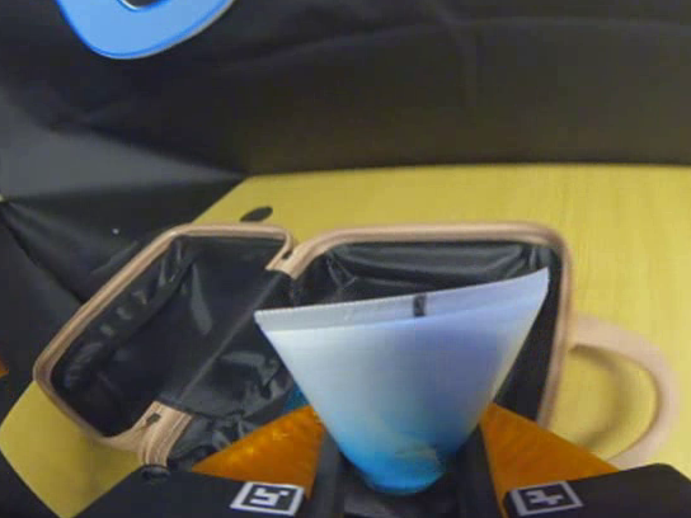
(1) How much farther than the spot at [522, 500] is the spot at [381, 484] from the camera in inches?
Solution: 2.0 inches
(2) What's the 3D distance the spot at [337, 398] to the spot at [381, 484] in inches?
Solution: 2.4 inches
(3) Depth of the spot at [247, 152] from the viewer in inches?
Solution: 23.7 inches
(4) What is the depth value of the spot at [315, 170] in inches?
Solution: 23.4 inches
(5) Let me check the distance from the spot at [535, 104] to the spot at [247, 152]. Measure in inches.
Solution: 17.6 inches
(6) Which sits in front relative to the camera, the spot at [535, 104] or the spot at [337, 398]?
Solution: the spot at [337, 398]
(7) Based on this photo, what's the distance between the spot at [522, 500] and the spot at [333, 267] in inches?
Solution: 11.5 inches
